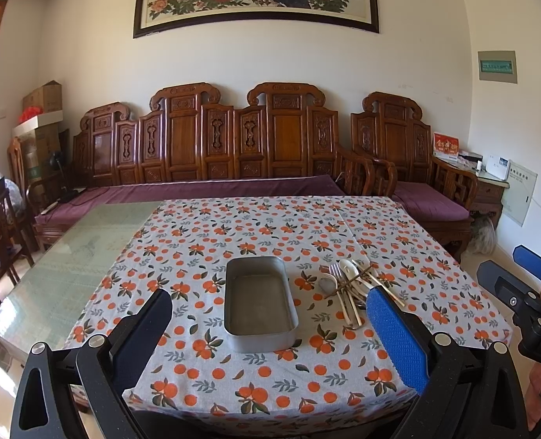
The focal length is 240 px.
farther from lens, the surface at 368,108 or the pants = pants not visible
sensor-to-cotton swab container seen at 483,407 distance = no cotton swab container in this image
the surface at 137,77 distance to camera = 1.37 metres
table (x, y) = 269,377
